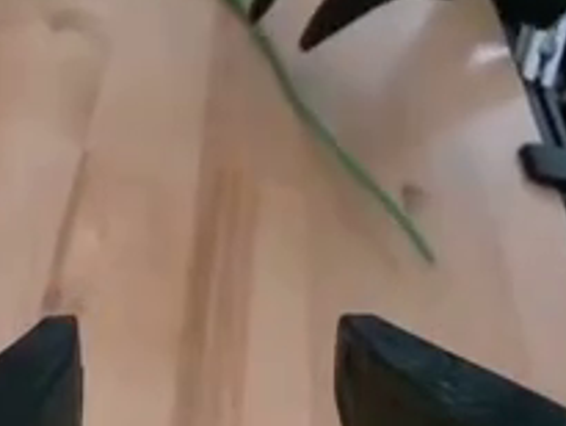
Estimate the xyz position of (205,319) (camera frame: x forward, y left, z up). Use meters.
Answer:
(0.309, 0.028, -0.037)

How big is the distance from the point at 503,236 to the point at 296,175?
0.101 metres

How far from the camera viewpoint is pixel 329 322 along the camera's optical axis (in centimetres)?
33.4

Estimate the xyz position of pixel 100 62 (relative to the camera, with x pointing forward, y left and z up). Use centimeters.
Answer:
(39.0, 8.1, 6.7)

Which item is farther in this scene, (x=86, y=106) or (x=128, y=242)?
(x=86, y=106)

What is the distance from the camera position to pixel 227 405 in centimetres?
28.8

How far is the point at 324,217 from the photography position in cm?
37.9

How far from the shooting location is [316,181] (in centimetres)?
39.4

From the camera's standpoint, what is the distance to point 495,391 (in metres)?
0.088

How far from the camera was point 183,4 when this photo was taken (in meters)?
0.456

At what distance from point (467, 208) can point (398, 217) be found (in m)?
0.046

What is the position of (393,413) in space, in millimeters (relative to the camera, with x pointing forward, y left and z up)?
(92, -10, -20)

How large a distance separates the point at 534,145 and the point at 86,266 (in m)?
0.271

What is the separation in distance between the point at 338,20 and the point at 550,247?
142mm

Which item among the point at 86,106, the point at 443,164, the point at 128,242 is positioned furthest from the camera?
the point at 443,164

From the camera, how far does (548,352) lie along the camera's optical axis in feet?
1.239

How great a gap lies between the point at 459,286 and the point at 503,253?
42mm

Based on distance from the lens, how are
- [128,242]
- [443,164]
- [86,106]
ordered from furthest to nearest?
[443,164] > [86,106] > [128,242]

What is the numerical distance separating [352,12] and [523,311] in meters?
0.154

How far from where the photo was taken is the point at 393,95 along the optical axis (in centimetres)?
47.7

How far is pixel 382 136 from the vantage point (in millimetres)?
444

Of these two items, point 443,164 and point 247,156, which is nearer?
point 247,156

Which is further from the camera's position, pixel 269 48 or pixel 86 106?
pixel 269 48
